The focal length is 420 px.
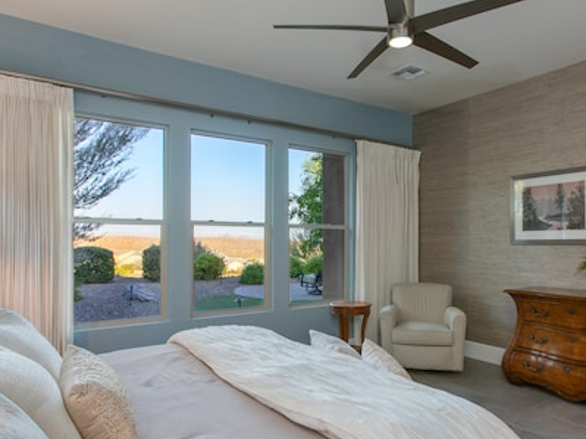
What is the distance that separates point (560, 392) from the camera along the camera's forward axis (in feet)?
10.7

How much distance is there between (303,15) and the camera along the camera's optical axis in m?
3.18

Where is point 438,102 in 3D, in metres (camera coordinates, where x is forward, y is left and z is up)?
(4.96, -1.73, 1.38)

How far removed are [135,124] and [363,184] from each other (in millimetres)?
2418

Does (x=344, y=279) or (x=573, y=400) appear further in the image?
(x=344, y=279)

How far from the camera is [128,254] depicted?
380 cm

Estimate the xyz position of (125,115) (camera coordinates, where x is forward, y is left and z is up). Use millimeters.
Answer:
(3714, 1389, 866)

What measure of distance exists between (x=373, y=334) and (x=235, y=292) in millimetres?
1686

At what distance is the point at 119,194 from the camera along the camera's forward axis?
12.4 ft

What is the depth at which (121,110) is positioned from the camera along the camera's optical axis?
3.69 metres

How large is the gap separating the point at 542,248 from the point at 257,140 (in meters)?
3.07

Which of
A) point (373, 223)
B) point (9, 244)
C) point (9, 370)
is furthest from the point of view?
point (373, 223)

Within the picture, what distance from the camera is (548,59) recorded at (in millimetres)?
3764

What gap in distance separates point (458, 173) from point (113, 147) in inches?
144

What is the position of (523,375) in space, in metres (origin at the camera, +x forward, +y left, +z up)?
(3.54, -2.04, -1.38)

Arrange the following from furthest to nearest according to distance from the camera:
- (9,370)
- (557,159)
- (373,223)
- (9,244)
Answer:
1. (373,223)
2. (557,159)
3. (9,244)
4. (9,370)

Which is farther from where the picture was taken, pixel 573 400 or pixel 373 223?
pixel 373 223

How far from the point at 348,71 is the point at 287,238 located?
177cm

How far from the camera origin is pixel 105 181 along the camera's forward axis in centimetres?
377

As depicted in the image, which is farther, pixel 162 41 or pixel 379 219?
pixel 379 219

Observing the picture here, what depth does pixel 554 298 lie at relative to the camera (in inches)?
133

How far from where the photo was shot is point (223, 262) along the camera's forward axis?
423cm

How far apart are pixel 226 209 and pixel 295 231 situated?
2.69 feet
